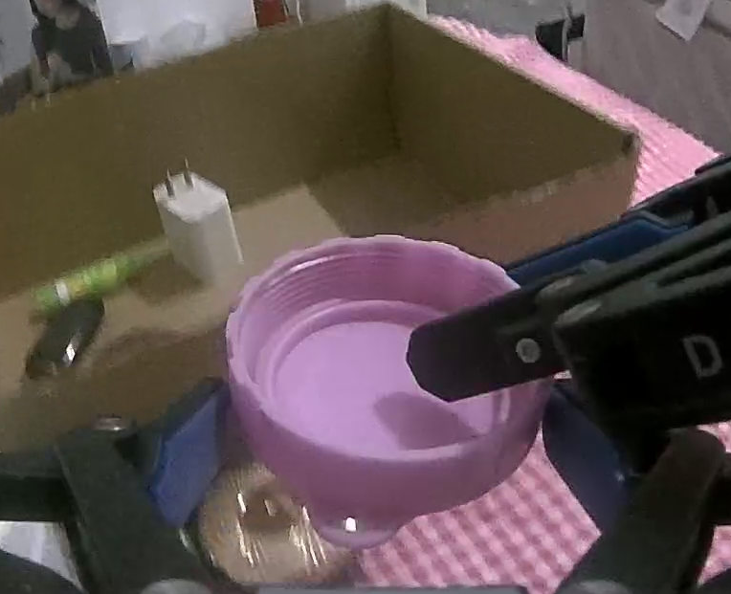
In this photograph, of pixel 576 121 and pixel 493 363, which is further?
pixel 576 121

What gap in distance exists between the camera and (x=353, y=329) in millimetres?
170

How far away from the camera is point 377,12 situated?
41.5 cm

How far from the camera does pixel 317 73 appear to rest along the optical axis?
420 mm

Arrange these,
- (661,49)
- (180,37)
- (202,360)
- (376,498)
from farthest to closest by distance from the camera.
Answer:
(180,37) → (661,49) → (202,360) → (376,498)

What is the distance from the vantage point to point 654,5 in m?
0.707

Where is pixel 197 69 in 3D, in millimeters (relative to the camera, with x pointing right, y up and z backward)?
(-97, 128, -385)

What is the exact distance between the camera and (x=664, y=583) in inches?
2.54

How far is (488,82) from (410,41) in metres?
0.078

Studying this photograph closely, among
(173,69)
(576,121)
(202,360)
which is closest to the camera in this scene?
(202,360)

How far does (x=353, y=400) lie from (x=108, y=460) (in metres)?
0.069

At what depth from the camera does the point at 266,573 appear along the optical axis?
22.6 cm

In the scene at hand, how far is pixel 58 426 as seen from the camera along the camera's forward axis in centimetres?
21.3

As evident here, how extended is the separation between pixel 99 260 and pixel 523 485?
0.284m

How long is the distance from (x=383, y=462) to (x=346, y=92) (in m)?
0.352

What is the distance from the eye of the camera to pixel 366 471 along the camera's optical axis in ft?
0.404

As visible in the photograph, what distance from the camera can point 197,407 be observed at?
0.415 feet

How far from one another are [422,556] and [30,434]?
153 millimetres

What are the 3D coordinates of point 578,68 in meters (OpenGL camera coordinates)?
(0.290, 0.307, -0.903)

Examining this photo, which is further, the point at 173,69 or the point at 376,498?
the point at 173,69

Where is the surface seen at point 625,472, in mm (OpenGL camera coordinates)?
(41, -29, -106)

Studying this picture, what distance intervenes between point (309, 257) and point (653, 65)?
74.6 centimetres

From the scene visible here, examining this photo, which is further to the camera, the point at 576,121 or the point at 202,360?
the point at 576,121
